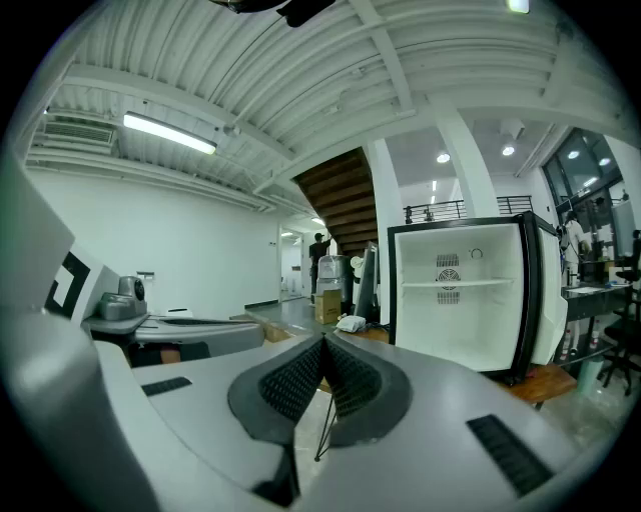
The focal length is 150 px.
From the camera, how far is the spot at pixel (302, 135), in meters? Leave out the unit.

2.508

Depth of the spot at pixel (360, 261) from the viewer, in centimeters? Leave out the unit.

213.2

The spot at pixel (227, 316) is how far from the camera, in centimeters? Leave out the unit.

369.1

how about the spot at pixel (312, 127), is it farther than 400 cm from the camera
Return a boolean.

False

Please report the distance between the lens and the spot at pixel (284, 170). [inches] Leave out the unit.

119.2

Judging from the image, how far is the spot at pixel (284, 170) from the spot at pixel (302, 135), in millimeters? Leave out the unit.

845

